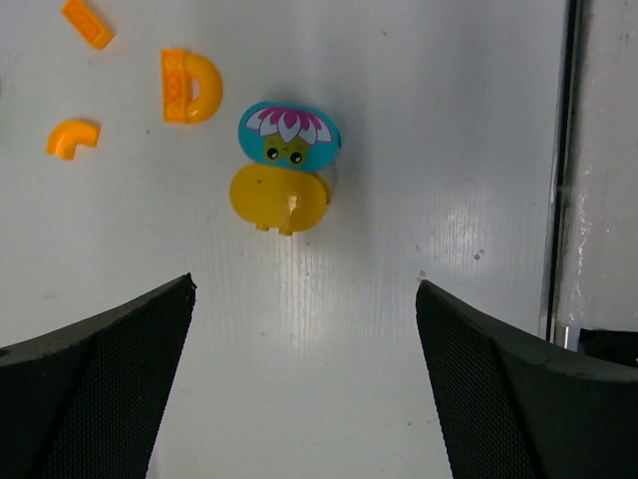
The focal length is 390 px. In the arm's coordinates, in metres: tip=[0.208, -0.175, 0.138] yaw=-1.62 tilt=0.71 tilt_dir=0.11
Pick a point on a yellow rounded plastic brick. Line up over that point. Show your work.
Yellow rounded plastic brick: at (286, 200)
Spot straight below the gripper: (337, 233)
Error right in the image ≈ -0.029 m
Error up in the image ≈ 0.026 m
Image right, in the arm's axes = (cos(yaw), sin(yaw)) = (cos(-1.62), sin(-1.62)) = (-0.049, -0.999)
Image up, in the arm's axes = (-sin(yaw), cos(yaw)) = (0.999, -0.049)
Move = error right × image right + error up × image up = -0.029 × (-0.049, -0.999) + 0.026 × (0.999, -0.049) = (0.027, 0.028) m
Goal = tip + move = (0.208, -0.175) + (0.027, 0.028) = (0.235, -0.147) m
Length of the move = √(0.027² + 0.028²) = 0.039 m
Lined up before moving (within 0.02 m)? 0.039 ≥ 0.02, so no
